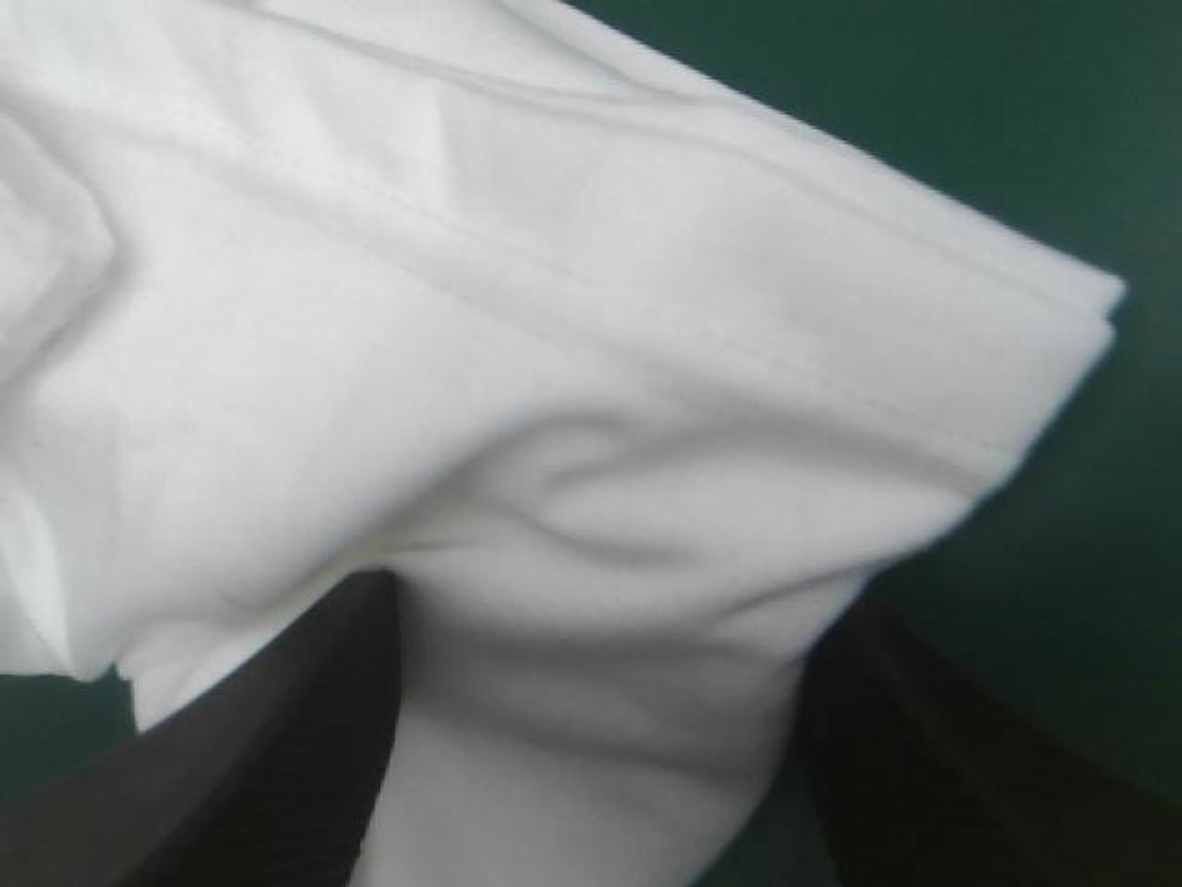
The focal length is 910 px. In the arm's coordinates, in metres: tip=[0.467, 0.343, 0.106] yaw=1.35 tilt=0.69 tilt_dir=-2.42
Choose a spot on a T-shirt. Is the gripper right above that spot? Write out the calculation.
T-shirt: pixel (518, 331)
Going straight down, the gripper lands at: (599, 640)
Error right in the image ≈ -0.002 m
Error up in the image ≈ 0.040 m
Image right, in the arm's axes = (cos(yaw), sin(yaw)) = (cos(1.35), sin(1.35)) = (0.219, 0.976)
Image up, in the arm's axes = (-sin(yaw), cos(yaw)) = (-0.976, 0.219)
Move = error right × image right + error up × image up = -0.002 × (0.219, 0.976) + 0.040 × (-0.976, 0.219) = (-0.039, 0.007) m
New position = tip + move = (0.467, 0.343) + (-0.039, 0.007) = (0.428, 0.350) m
Length of the move = √((-0.039)² + 0.007²) = 0.040 m
Lined up (within 0.02 m)? 0.040 ≥ 0.02, so no
